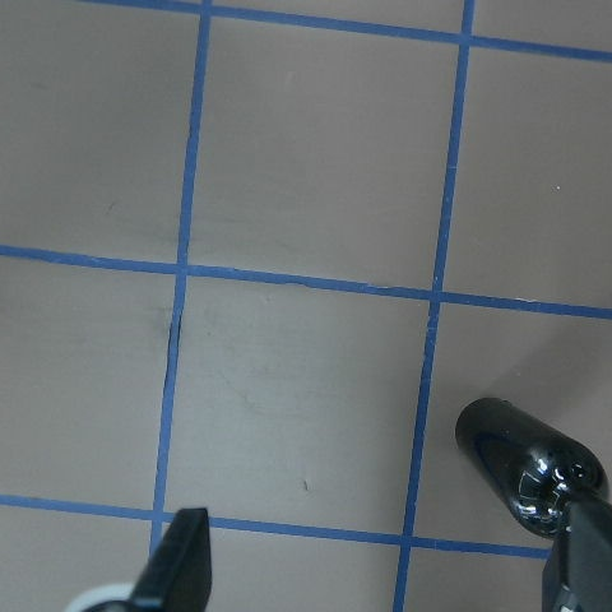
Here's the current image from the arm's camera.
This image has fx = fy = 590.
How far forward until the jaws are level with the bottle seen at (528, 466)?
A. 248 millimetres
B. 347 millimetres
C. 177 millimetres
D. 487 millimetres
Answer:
A
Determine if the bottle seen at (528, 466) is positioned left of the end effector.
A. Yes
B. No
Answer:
B
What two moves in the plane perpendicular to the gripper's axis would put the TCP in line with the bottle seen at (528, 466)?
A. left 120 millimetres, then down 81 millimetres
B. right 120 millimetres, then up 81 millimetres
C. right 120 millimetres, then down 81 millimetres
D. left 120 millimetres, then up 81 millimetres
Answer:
C
